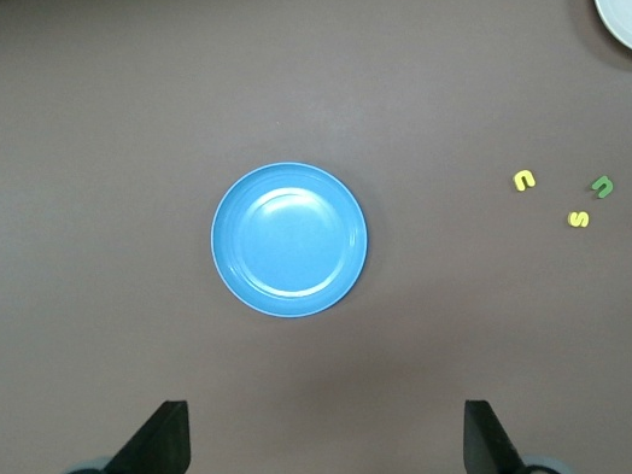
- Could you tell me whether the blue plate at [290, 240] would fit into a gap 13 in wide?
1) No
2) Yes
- 2)
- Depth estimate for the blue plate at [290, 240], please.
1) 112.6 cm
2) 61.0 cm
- 2)
